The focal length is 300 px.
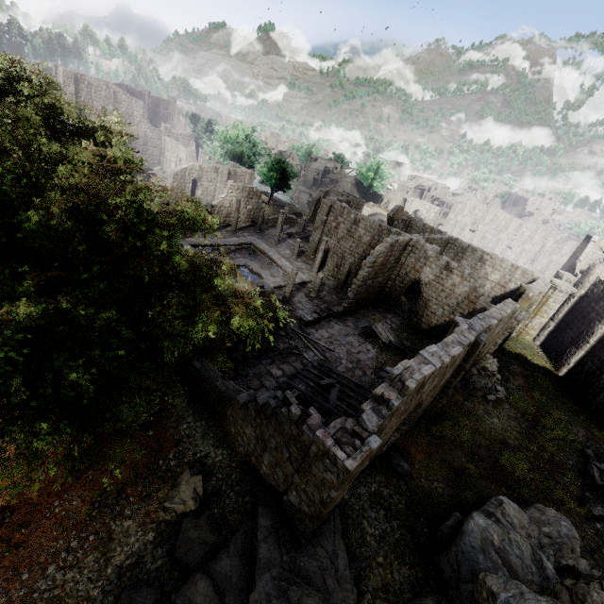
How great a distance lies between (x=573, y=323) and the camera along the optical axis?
87.5ft

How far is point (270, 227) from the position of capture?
131ft

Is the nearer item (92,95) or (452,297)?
(452,297)

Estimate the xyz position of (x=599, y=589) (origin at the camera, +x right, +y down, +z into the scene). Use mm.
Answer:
(8065, 7783, 8180)

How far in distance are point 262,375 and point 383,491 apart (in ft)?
26.9

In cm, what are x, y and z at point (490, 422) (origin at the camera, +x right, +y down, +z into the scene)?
(1155, 738, 1853)

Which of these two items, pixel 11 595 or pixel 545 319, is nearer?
pixel 11 595

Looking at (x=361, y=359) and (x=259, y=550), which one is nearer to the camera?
(x=259, y=550)

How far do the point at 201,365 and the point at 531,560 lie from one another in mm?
14917

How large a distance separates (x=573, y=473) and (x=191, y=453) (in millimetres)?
19867

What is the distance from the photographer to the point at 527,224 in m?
59.3

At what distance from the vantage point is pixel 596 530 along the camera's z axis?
13.8 m

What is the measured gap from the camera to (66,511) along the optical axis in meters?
10.2

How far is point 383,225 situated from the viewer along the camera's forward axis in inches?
1101

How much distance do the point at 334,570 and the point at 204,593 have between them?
4.15 m

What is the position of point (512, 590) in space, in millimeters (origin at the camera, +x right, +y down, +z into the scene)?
(5658, 7734, 8102)

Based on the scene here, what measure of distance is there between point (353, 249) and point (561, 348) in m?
20.6

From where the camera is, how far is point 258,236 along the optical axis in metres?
35.8

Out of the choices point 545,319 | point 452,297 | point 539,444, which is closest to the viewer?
point 539,444

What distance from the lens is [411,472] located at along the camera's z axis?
14.2 meters

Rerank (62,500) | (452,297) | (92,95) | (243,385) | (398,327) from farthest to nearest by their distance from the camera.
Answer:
(92,95) → (398,327) → (452,297) → (243,385) → (62,500)

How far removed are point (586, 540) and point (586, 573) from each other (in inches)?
194

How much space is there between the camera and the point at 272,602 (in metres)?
8.82
